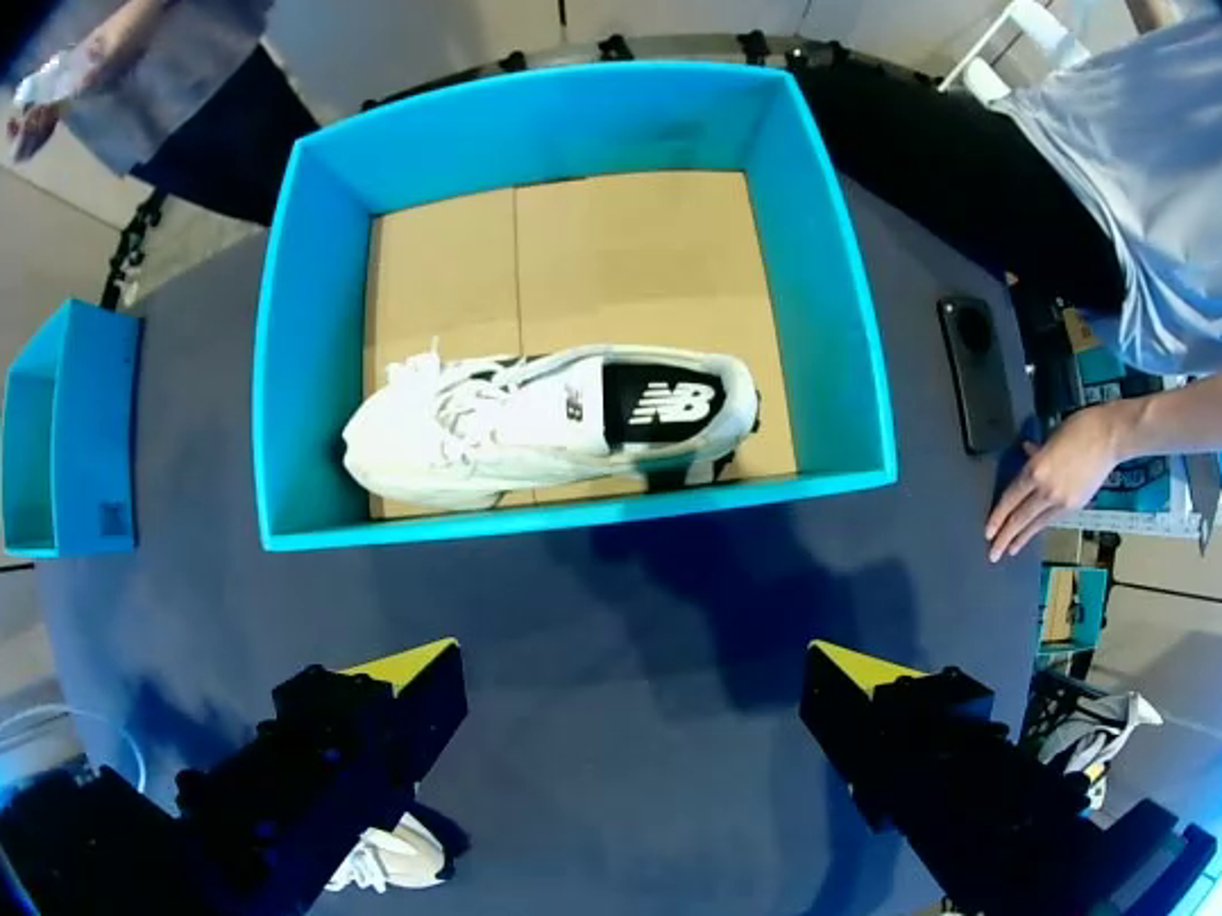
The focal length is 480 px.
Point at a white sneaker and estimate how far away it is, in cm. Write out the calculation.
Pixel: (454, 434)
Edges: (549, 356), (552, 482)
Apparent size = √((552 − 549)² + (482 − 356)²) = 126 px
Physical size ≈ 7.5 cm
Depth = focal length × physical size ÷ apparent size = 480 × 7.5 ÷ 126 = 28.6 cm
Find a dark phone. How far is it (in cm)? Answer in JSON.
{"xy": [978, 366], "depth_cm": 38.0}
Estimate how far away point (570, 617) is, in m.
0.366
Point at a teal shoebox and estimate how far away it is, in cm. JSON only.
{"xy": [615, 116], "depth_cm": 28.9}
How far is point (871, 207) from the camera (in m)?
0.386
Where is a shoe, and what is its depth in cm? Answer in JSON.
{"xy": [418, 858], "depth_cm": 29.9}
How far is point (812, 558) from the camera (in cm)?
37.6
